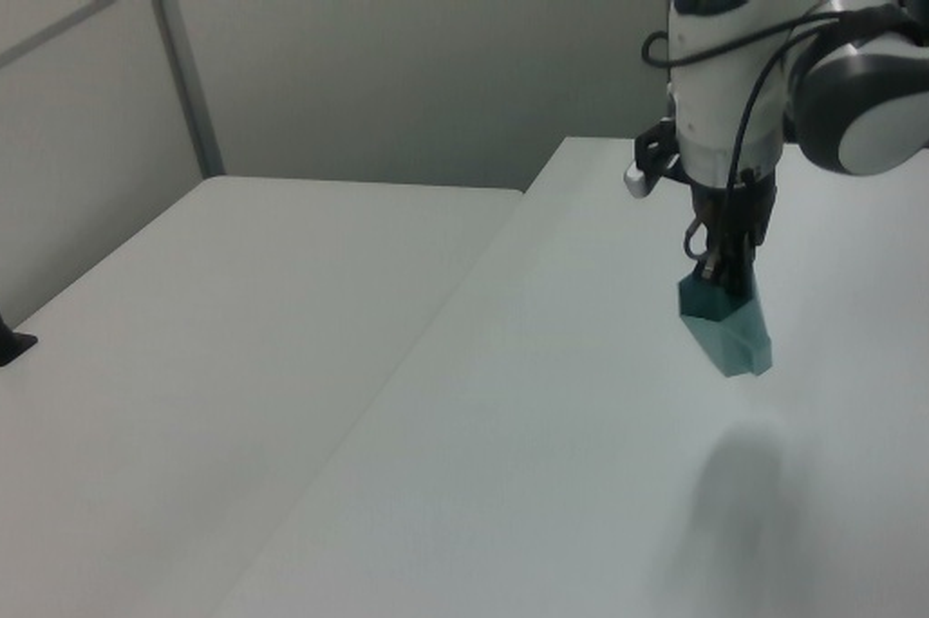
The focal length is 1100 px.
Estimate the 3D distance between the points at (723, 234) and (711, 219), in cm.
2.1
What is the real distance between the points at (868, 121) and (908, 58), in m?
0.052
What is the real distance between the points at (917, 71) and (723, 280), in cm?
29.9
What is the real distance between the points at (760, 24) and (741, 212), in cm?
19.0
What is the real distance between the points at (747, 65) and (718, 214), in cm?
16.4
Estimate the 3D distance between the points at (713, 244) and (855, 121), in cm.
24.2
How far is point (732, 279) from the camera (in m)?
1.055
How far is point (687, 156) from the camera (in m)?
0.937
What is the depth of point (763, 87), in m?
0.862
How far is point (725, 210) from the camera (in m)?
0.972
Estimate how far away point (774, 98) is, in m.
0.892
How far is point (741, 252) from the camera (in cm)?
103.3
